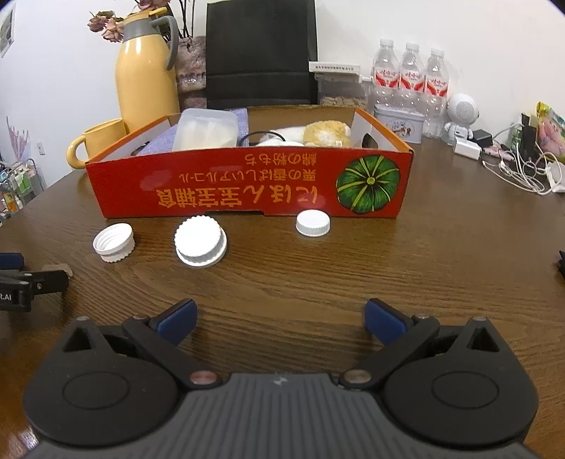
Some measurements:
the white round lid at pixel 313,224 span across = 2.9 centimeters
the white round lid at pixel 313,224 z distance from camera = 22.3 centimeters
